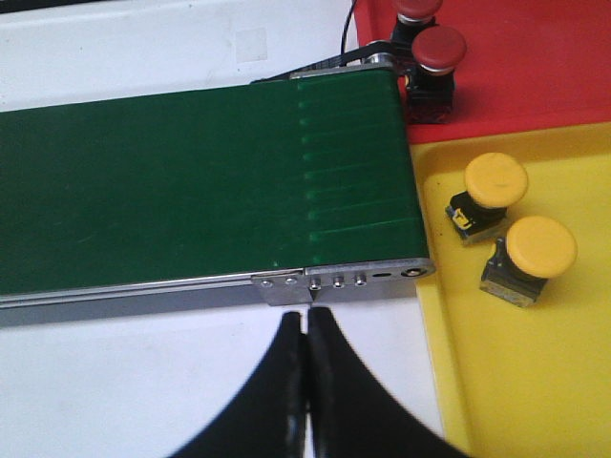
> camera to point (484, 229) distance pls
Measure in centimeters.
roughly 32.6 cm
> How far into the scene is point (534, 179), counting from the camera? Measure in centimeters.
roughly 36.8 cm
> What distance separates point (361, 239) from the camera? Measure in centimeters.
roughly 29.3 cm
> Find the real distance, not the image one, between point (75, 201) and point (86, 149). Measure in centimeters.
roughly 4.2 cm
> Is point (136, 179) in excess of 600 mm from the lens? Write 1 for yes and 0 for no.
0
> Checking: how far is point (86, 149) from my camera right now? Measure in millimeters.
roughly 341 mm
